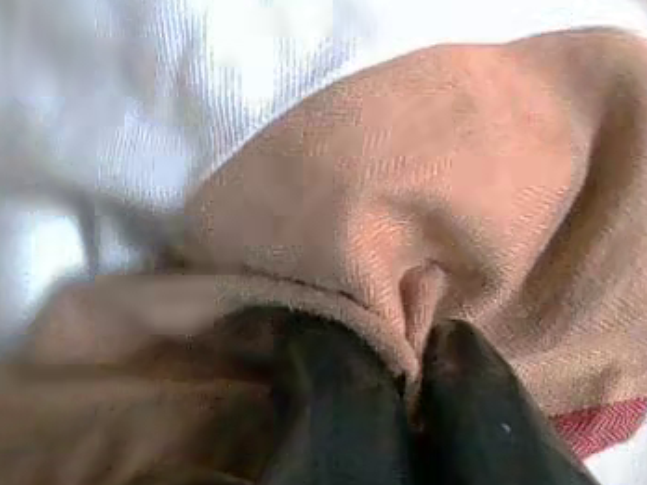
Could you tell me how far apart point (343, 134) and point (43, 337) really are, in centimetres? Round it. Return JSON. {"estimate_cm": 5}
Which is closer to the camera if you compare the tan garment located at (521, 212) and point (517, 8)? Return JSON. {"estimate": "tan garment located at (521, 212)"}
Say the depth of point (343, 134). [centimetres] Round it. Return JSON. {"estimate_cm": 9}
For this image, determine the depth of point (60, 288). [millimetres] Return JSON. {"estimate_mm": 112}
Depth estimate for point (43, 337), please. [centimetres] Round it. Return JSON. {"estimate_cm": 11}
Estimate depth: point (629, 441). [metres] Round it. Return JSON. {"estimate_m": 0.11}
